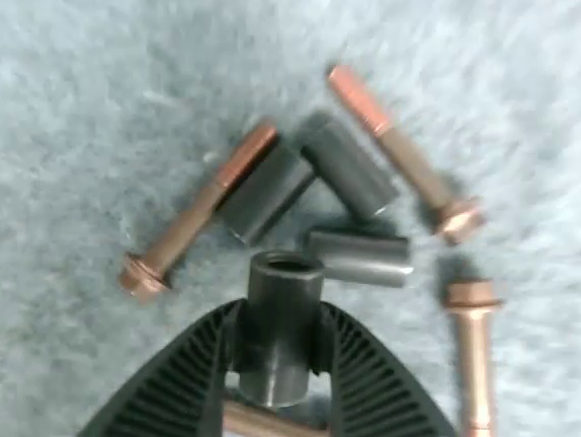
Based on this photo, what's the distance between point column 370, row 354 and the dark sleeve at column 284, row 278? The distance is about 2.7 centimeters.
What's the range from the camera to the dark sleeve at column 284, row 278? The depth is 11.2 centimeters.
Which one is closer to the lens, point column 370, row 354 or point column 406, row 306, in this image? The nearer one is point column 370, row 354.
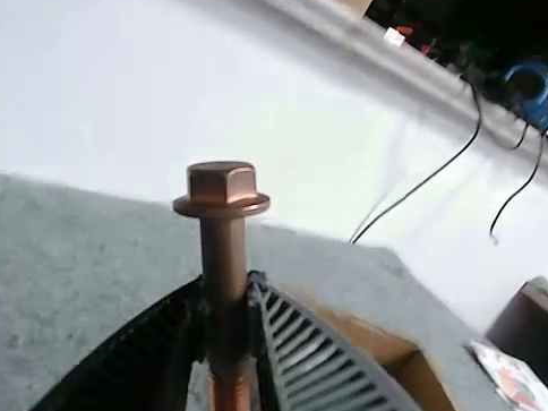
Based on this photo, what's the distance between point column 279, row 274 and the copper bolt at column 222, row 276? The distance is about 44.6 centimeters.
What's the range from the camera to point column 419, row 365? The depth is 44.9 centimeters.
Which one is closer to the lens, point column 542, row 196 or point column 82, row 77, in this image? The nearer one is point column 82, row 77.
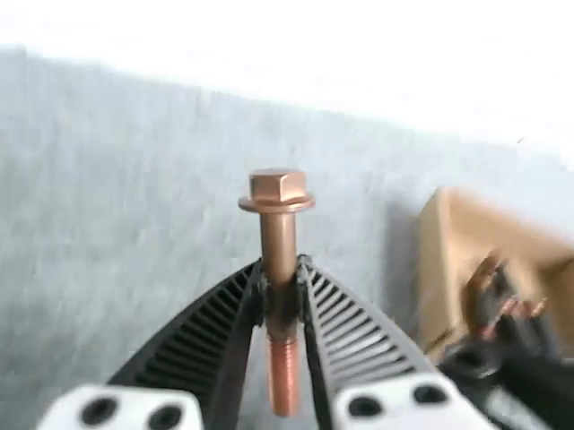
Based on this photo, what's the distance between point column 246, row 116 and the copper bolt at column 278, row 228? The distance is about 32.6 centimeters.
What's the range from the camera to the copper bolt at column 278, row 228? The depth is 11.3 centimeters.
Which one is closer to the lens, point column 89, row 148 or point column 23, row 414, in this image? The nearer one is point column 23, row 414.
